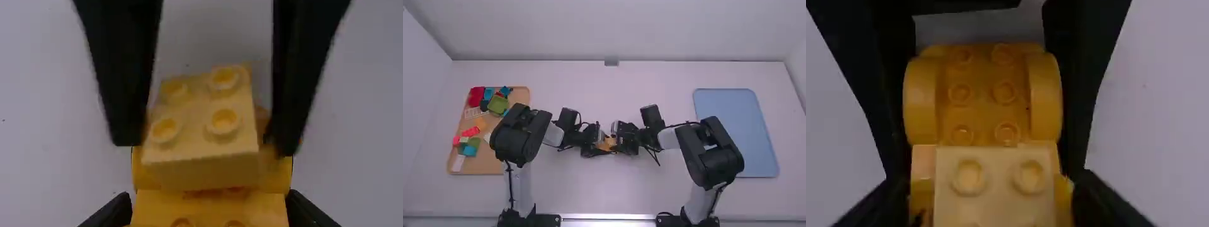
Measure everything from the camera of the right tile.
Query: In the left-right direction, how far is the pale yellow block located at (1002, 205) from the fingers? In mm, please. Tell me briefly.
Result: 2 mm to the right, approximately.
